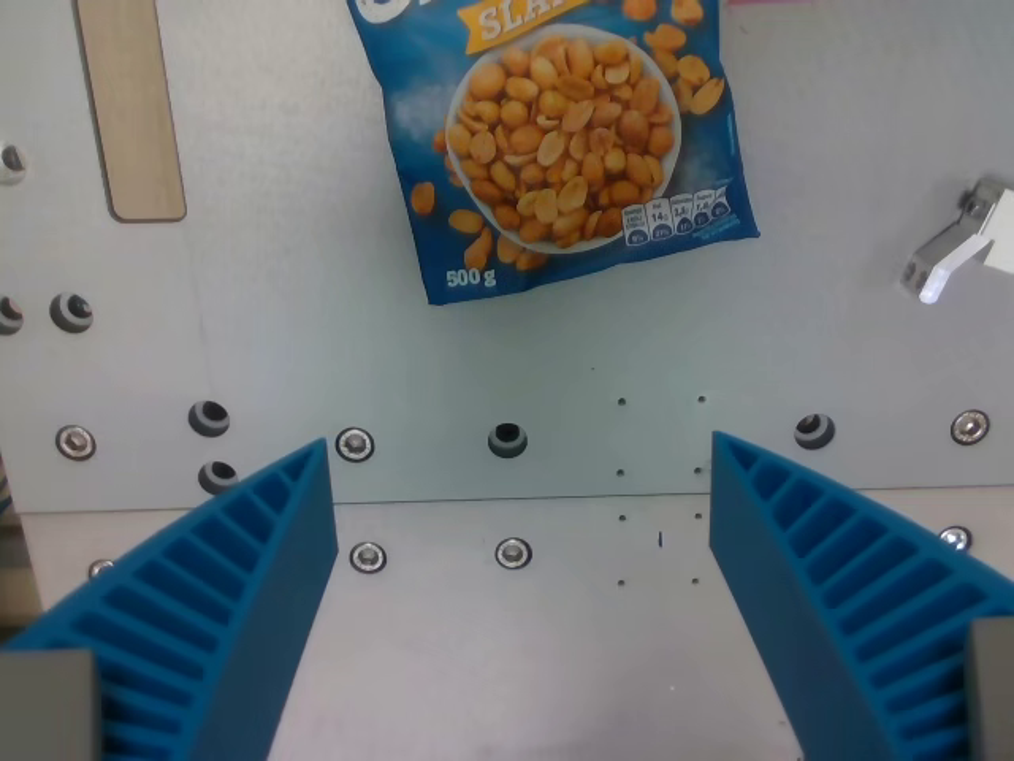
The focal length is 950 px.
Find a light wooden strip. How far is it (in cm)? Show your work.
Pixel: (130, 103)
Opposite edges: (94, 115), (170, 104)
Apparent size = √((170 − 94)² + (115 − 104)²) = 77 px
True size ≈ 3.1 cm
Depth = focal length × true size ÷ apparent size = 950 × 3.1 ÷ 77 = 38.2 cm
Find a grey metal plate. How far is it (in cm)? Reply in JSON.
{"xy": [317, 317], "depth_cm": 41.3}
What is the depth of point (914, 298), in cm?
41.4
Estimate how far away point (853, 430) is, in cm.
43.8
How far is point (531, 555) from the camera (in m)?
0.459
